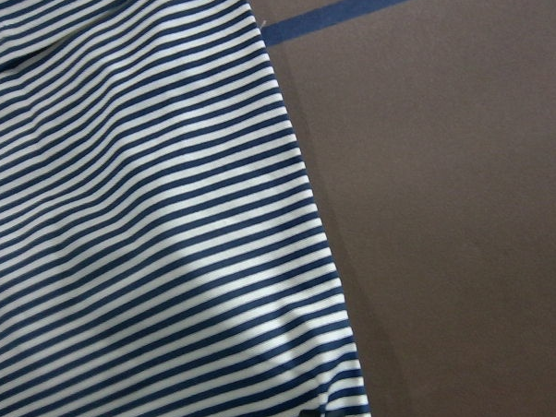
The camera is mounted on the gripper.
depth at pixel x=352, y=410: 15.8 cm
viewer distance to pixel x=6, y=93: 21.8 cm
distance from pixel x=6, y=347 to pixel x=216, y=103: 14.1 cm
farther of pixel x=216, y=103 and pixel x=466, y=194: Pixel x=216, y=103
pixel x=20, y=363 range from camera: 18.5 cm
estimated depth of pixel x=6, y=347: 18.8 cm
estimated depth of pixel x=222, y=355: 16.9 cm
